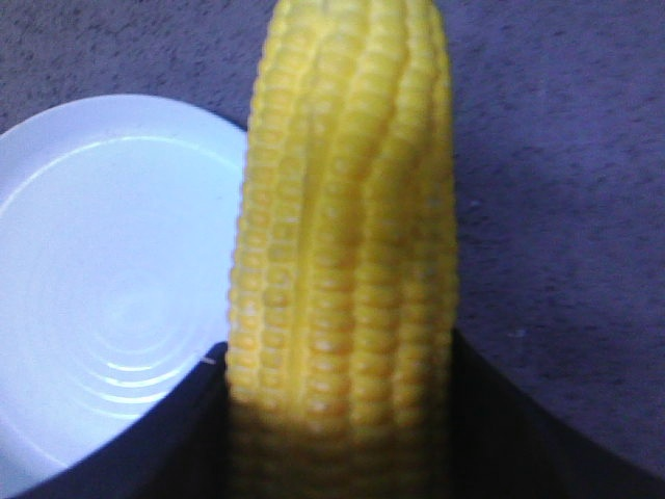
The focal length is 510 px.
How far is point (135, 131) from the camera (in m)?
0.238
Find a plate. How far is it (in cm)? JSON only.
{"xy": [121, 184], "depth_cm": 24.0}
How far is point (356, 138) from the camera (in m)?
0.094
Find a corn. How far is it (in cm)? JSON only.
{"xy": [343, 295], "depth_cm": 8.9}
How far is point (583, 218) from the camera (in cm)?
22.9
